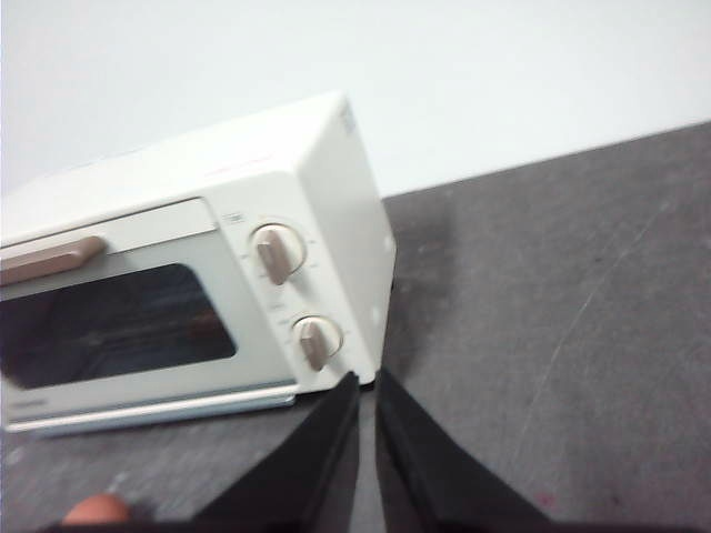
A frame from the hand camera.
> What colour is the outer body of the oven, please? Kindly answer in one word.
White
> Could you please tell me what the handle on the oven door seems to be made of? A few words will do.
It looks like wood.
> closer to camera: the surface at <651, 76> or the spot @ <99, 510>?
The spot @ <99, 510>
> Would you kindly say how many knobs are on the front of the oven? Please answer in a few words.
There are two knobs.
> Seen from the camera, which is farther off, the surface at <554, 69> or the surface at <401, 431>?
The surface at <554, 69>
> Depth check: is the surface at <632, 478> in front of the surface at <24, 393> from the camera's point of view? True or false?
True
